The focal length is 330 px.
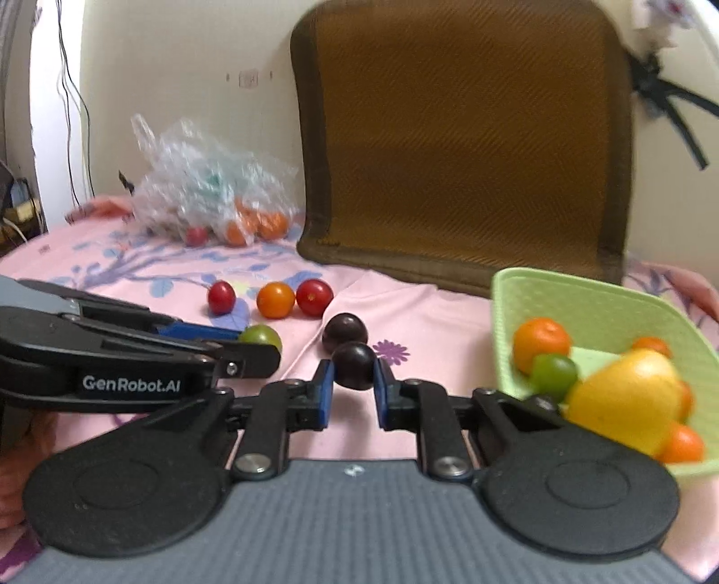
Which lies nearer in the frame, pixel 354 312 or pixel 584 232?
pixel 354 312

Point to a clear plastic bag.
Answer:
(202, 189)

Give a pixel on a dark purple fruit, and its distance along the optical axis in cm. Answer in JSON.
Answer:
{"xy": [354, 364], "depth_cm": 13.7}

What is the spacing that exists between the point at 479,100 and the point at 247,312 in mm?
304

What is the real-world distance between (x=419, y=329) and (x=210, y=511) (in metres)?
0.218

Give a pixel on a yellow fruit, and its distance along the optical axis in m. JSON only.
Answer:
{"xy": [625, 400], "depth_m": 0.103}

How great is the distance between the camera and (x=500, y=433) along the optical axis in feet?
0.214

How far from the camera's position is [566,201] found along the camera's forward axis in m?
0.295

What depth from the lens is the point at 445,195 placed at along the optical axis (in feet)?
1.145

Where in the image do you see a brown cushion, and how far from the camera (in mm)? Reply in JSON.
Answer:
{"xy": [468, 148], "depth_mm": 318}

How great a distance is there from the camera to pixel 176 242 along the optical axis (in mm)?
411

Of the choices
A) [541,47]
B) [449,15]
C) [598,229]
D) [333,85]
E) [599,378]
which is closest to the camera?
[599,378]

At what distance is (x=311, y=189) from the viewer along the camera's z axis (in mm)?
423

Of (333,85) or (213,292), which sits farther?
(333,85)

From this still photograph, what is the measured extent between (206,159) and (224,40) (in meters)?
0.190

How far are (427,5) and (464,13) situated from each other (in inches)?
1.62

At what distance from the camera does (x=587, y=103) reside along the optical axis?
0.785 ft

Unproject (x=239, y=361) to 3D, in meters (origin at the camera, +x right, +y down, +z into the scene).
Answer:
(-0.044, 0.030, 0.127)

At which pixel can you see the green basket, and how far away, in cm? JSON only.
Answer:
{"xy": [584, 306], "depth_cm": 21.4}

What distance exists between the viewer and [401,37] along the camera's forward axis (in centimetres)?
28.5

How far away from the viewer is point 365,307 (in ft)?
0.883

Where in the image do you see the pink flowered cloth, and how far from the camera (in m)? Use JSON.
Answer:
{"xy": [427, 315], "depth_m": 0.263}

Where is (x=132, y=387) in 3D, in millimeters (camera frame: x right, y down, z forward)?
(-63, 29, 79)
